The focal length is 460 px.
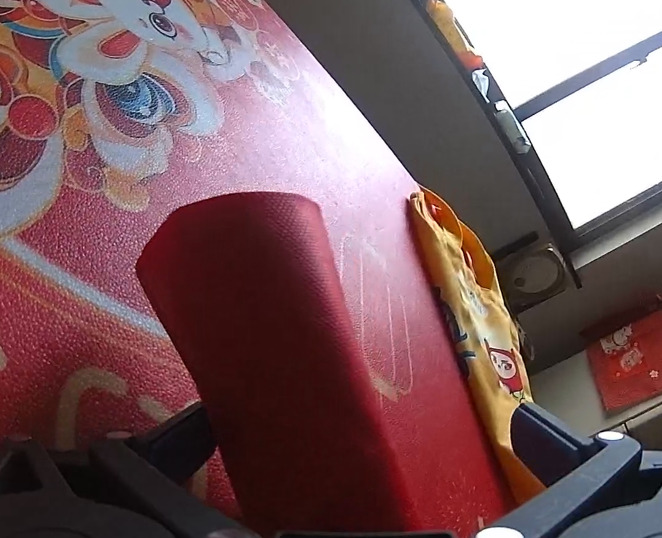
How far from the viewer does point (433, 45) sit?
4.178 ft

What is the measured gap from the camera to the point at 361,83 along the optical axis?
53.36 inches

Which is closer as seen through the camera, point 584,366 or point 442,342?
point 442,342

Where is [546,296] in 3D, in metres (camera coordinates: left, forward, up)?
(-0.929, 1.824, -0.111)

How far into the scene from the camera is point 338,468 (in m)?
0.102

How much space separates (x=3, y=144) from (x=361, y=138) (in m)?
0.482

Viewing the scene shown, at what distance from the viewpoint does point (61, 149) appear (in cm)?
16.6

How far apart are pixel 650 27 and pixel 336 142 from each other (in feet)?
5.310

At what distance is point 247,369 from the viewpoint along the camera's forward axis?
0.353 ft

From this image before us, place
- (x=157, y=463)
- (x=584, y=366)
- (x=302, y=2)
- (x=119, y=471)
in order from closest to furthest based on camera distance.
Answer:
(x=119, y=471), (x=157, y=463), (x=302, y=2), (x=584, y=366)

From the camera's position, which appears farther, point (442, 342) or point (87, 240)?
point (442, 342)

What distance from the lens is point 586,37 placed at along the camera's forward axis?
4.313ft

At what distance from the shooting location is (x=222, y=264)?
107 mm

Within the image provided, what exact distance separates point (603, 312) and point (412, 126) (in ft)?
4.274

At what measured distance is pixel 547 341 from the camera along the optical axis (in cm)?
200.8

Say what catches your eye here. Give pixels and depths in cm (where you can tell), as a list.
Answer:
- red table mat [56,81]: 17.8 cm
- window [609,50]
- yellow bag [481,327]

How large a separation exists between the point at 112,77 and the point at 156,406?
0.582 ft

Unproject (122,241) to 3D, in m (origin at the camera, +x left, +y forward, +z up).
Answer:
(0.086, 0.175, 0.012)
